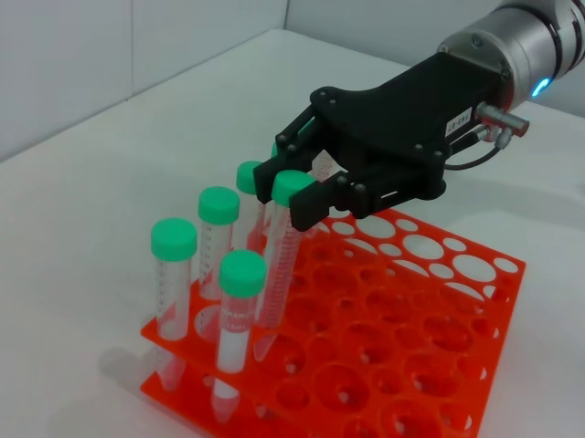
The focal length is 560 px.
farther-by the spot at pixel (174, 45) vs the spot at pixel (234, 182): 15.3 cm.
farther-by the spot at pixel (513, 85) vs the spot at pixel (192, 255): 5.9 cm.
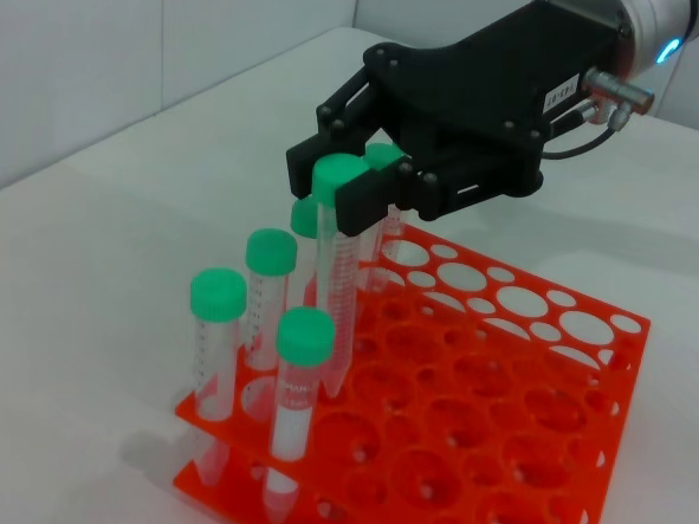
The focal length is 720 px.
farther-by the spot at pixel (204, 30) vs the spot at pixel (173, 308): 23.3 cm.
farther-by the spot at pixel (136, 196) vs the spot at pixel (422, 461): 22.3 cm.
